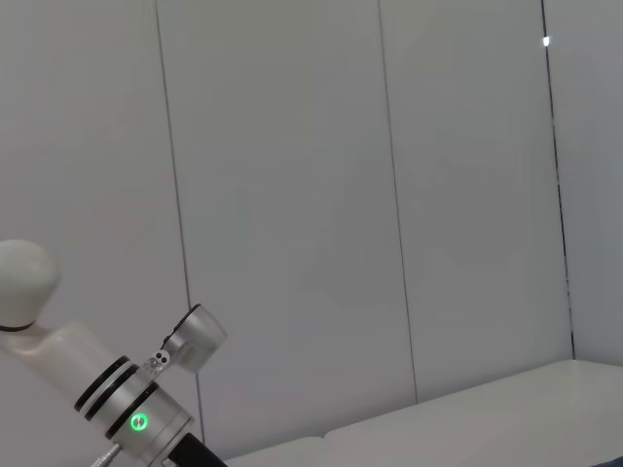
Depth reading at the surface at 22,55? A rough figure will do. 74 centimetres
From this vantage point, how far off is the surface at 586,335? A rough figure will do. 113 centimetres
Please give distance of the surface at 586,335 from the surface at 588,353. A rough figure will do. 4 centimetres
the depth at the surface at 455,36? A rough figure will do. 104 centimetres
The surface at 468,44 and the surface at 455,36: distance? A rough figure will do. 3 centimetres
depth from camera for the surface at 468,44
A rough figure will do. 106 centimetres
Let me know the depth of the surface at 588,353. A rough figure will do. 113 centimetres
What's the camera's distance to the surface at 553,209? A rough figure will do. 114 centimetres
